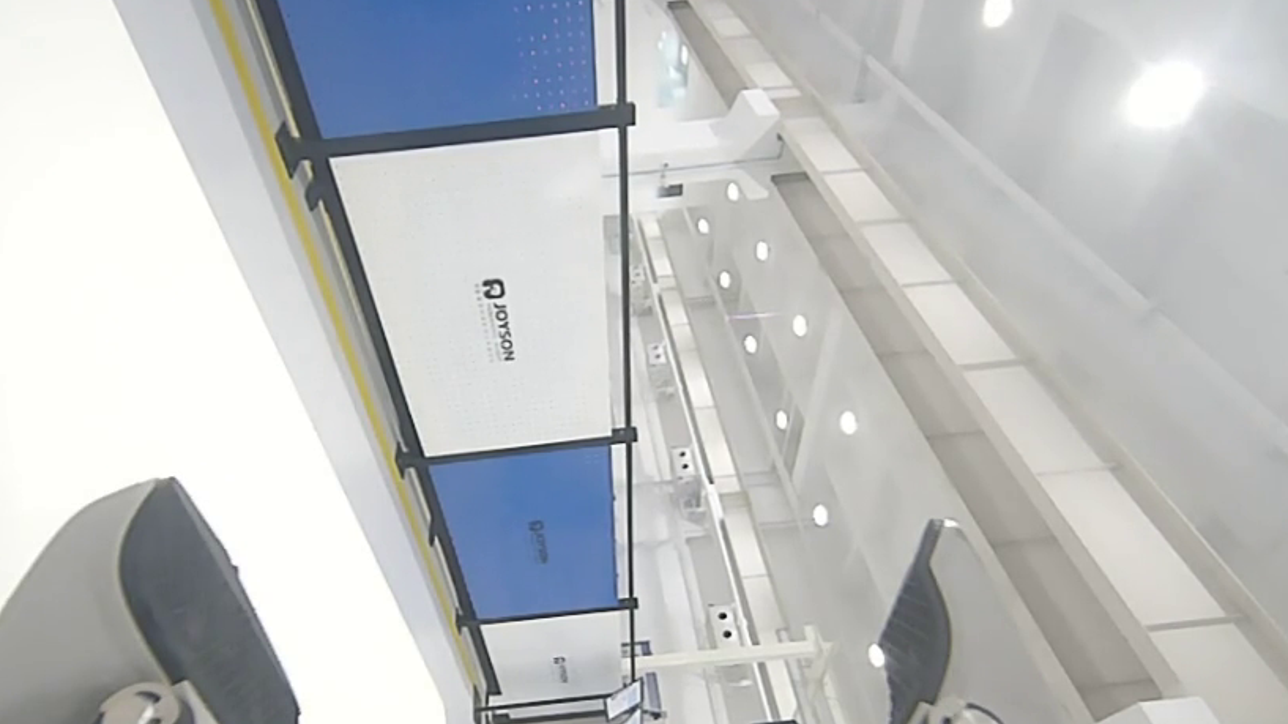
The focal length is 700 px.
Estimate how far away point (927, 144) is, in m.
5.54
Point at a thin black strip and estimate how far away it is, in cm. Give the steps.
Location: (599, 119)
Edges: (296, 153), (634, 114)
Size in the image = sqrt((634 - 296)^2 + (153 - 114)^2) = 340 px
Actual size: about 93.8 cm
Distance = focal length * actual size / size in the image = 700 * 93.8 / 340 = 193.1 cm
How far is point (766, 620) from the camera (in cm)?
545.9
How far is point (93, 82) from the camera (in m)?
0.31
